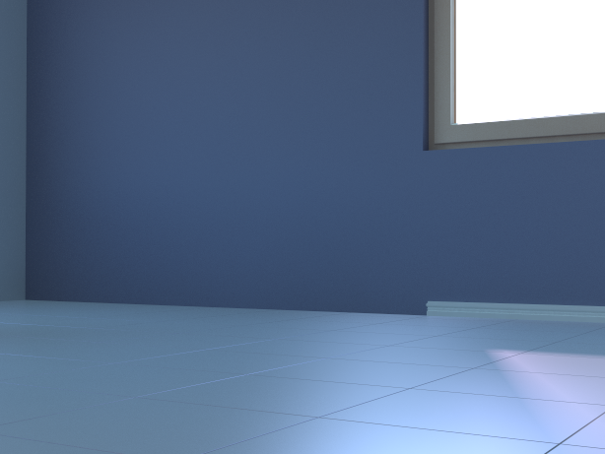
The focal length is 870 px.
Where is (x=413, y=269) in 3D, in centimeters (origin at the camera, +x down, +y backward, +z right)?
(18, -379, 48)

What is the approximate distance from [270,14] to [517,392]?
9.68ft

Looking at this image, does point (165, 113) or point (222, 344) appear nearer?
point (222, 344)

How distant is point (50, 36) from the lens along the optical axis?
5000mm

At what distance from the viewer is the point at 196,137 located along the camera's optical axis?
175 inches

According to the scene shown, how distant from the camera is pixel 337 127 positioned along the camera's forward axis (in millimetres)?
4006

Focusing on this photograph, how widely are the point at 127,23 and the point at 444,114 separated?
190 cm

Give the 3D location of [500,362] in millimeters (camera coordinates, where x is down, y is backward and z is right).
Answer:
(330, -2103, 479)

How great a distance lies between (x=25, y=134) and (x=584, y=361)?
384 cm

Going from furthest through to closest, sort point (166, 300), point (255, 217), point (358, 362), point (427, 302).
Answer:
point (166, 300) → point (255, 217) → point (427, 302) → point (358, 362)

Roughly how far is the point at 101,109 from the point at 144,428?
369 centimetres

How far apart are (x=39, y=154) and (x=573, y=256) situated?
307 cm

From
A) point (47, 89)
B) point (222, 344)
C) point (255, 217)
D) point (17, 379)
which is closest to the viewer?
point (17, 379)

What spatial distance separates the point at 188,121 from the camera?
4462 millimetres

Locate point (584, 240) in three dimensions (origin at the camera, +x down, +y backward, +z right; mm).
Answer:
(54, -3408, 1109)

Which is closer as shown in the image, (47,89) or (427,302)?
(427,302)

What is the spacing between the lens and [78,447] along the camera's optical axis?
119 cm

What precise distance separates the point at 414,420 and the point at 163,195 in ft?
10.9

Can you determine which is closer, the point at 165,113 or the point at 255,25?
the point at 255,25

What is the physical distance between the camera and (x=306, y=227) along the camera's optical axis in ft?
13.4

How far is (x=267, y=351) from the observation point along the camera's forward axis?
2370 mm

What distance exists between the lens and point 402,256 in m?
3.82

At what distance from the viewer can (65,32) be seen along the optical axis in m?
4.94
